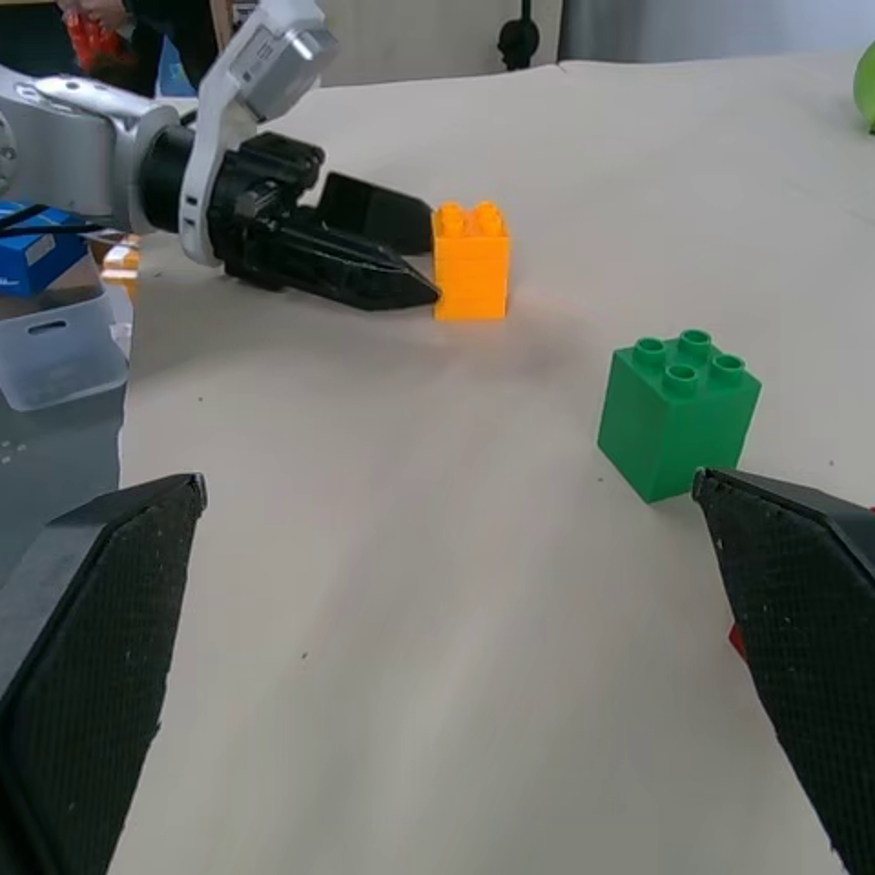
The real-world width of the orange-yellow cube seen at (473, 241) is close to 3.0 cm.
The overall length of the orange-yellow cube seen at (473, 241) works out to 4.6 cm.
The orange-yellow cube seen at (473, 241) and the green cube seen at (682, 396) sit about 12.3 cm from each other.
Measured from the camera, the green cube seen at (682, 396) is 20.2 cm away.
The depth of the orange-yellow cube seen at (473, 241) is 29.1 cm.
